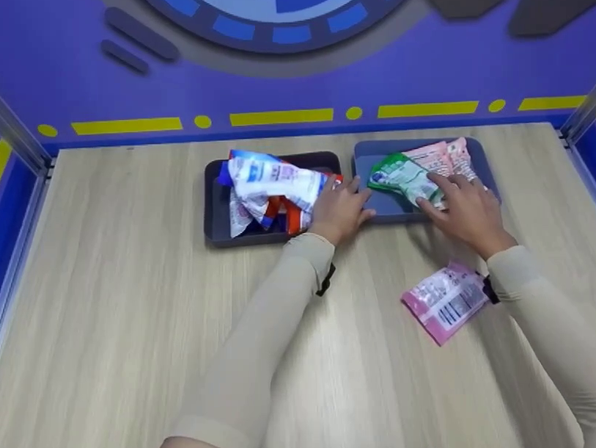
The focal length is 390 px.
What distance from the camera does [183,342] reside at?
0.641m

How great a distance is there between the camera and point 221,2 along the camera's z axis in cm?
61.4

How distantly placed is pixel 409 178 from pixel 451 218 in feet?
0.585

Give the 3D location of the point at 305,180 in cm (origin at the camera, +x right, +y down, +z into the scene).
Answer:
(1.3, -7.8, 69.9)

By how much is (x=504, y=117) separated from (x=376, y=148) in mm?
311

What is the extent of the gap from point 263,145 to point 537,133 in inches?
24.29

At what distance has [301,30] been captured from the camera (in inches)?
26.32

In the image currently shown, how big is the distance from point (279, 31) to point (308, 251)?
38.7 centimetres

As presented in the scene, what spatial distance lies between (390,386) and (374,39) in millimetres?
597

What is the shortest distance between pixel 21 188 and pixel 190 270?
1.415 feet

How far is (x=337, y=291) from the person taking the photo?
684 millimetres

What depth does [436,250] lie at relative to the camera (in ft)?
2.371

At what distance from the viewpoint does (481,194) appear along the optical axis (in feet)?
2.003

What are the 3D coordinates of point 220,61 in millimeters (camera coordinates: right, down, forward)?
(-140, -293, 711)

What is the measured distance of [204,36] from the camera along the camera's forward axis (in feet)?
2.174

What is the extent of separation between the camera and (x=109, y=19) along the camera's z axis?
0.632 metres

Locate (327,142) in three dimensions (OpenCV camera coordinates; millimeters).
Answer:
(66, -180, 863)

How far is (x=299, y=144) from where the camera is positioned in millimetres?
868
